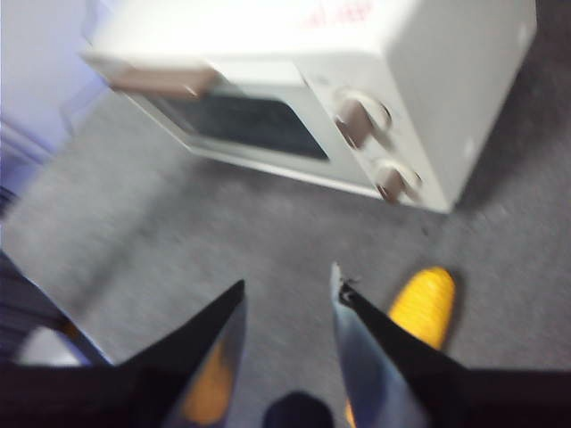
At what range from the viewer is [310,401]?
1.081 feet

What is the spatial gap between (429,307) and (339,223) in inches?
5.14

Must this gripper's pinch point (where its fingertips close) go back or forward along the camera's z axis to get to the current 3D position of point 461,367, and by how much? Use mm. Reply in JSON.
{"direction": "back", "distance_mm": 55}

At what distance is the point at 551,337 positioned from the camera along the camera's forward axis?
27.5 cm

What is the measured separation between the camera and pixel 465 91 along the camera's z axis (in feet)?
0.917

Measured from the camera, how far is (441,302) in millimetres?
299

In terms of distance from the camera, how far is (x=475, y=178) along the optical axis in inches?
13.99

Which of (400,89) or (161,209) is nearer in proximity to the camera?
(400,89)

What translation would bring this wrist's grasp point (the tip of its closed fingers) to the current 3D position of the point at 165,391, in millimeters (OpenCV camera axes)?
(-20, 3, -68)

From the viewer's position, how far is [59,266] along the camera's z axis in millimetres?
598

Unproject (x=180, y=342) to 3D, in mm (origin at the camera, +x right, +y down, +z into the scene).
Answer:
(-24, 28, 88)

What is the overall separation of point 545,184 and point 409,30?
0.651 feet

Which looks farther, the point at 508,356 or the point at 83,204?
the point at 83,204

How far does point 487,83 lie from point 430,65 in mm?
102

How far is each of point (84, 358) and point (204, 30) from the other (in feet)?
1.356

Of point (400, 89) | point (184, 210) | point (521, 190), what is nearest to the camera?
point (400, 89)

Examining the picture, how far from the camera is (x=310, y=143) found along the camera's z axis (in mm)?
337

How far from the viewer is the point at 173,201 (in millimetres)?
546

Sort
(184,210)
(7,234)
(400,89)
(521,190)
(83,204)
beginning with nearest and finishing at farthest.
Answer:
(400,89), (521,190), (184,210), (83,204), (7,234)

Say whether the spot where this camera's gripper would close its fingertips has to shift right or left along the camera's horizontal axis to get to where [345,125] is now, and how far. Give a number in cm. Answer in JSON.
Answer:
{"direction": "right", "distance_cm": 3.2}

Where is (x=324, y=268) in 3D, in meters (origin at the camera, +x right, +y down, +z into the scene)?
(0.030, 0.054, 0.384)

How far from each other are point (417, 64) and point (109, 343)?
0.442 metres

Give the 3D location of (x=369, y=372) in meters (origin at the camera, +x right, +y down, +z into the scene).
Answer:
(0.018, 0.038, 0.095)

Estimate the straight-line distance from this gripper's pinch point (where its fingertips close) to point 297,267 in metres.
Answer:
0.267

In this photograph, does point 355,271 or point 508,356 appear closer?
point 508,356

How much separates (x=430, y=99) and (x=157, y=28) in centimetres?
23.6

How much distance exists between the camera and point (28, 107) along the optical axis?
1.150m
